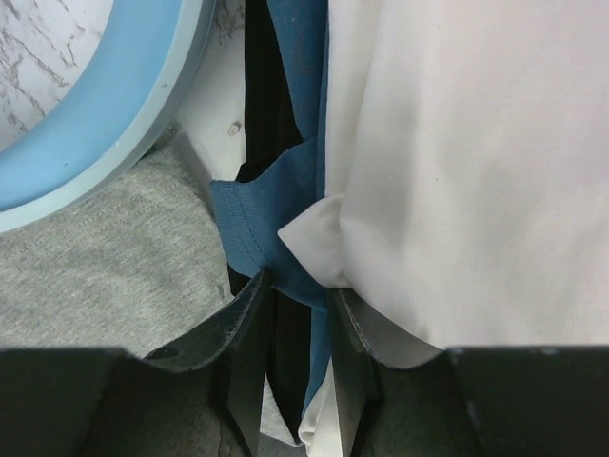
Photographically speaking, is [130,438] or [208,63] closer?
[130,438]

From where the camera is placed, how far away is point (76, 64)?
14.4 cm

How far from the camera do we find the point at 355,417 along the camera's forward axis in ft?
0.248

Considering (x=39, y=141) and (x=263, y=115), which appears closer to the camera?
(x=39, y=141)

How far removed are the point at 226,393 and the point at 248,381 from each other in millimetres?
26

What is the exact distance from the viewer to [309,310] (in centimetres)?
15.1

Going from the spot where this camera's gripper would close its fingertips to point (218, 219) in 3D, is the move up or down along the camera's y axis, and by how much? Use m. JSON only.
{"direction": "up", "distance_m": 0.024}

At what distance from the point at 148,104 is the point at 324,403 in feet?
0.404

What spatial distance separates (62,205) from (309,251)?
0.080 metres

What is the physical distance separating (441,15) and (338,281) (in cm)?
8.9

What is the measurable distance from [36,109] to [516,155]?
0.606 ft

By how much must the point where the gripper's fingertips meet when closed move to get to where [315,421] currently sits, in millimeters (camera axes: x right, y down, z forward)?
(7, 57, 1)

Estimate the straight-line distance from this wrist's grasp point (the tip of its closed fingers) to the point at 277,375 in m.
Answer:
0.048

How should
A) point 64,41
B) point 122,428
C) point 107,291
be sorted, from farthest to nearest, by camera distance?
point 107,291 → point 64,41 → point 122,428

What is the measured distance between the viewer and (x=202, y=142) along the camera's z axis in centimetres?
15.3

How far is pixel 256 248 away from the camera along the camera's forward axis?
0.139m

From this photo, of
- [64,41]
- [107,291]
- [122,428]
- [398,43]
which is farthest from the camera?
[107,291]

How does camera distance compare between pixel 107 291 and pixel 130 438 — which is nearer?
pixel 130 438

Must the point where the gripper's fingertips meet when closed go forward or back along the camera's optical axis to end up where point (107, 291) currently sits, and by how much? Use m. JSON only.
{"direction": "forward", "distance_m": 0.026}

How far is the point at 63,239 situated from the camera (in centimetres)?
16.7

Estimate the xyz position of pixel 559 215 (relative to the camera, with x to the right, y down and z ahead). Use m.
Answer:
(0.090, -0.005, 0.130)

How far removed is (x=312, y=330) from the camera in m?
0.149

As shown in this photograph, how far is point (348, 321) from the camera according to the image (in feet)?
0.310

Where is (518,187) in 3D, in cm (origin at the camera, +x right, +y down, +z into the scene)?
(7.5, -1.5, 12.8)

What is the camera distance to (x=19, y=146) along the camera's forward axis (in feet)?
0.382

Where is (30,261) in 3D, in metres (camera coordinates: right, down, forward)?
(-0.126, 0.015, 0.170)
